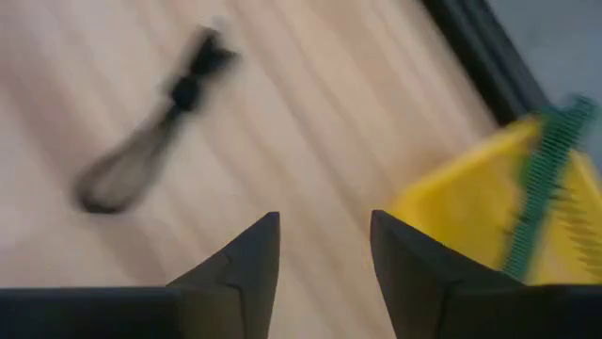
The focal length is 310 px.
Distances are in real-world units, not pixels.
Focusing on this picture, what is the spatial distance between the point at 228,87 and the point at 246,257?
155 mm

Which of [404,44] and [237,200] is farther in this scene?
[404,44]

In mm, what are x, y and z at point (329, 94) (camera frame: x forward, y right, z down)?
(209, 21, -53)

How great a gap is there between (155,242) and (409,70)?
206mm

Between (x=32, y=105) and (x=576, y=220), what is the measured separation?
339 millimetres

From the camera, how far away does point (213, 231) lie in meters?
0.19

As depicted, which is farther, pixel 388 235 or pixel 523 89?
pixel 523 89

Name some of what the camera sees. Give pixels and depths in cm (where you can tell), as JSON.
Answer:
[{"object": "green cable", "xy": [544, 169]}, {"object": "yellow basket", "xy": [470, 217], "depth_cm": 21.1}]

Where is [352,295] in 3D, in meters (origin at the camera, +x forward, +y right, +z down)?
(0.195, 0.034, 0.079)

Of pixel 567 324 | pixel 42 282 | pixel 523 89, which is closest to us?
pixel 567 324

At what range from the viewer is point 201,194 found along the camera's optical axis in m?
0.19

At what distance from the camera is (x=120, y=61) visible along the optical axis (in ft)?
0.63

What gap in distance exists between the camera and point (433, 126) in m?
0.22

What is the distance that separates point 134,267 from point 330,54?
18.6 centimetres

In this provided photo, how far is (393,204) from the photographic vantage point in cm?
20.6

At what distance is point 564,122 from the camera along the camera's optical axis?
0.16 meters

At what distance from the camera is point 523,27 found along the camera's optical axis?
237 millimetres

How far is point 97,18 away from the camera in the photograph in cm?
19.3
